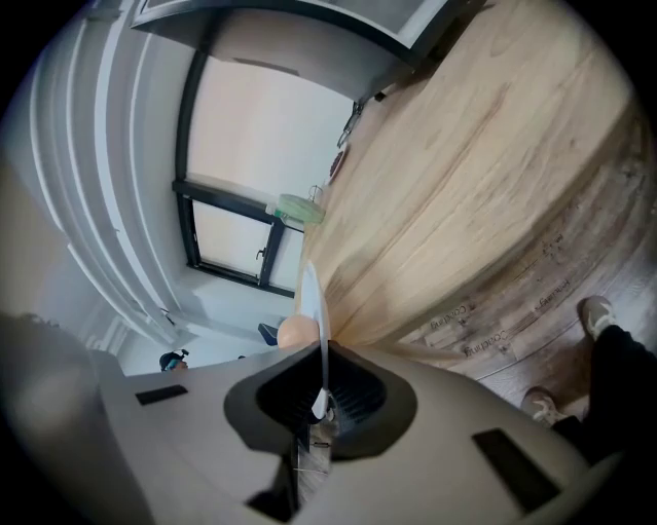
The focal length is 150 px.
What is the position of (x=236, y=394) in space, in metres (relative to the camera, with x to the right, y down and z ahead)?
(-0.036, 0.052, 0.045)

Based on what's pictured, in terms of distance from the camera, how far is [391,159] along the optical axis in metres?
0.161

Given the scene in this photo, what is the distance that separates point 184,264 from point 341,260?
1.906 m

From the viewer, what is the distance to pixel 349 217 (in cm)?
23.5

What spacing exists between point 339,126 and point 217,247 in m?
1.399

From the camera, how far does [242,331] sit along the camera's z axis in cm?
177.2

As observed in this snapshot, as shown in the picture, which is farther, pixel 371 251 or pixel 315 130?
pixel 315 130

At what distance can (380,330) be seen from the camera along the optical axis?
10.9cm

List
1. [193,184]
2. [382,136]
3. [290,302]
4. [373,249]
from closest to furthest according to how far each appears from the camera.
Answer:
[373,249] < [382,136] < [193,184] < [290,302]

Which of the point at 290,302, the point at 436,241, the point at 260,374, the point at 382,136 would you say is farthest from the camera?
the point at 290,302

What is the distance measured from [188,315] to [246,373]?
241.8cm

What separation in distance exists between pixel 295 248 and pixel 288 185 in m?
0.521

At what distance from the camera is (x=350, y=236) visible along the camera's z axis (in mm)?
210

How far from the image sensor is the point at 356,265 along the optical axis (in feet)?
0.568

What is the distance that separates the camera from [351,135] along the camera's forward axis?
17.59 inches

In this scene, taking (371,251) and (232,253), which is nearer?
(371,251)

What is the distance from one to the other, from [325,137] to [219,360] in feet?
8.526

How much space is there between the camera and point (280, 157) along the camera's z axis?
32.99 inches

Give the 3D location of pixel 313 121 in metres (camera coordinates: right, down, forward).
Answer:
(-0.085, -0.791, 0.698)

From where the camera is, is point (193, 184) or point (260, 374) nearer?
point (260, 374)

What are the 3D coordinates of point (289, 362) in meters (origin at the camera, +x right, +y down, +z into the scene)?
(-0.021, 0.053, 0.073)

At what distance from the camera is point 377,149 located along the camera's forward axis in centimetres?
20.6

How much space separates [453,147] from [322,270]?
0.248m
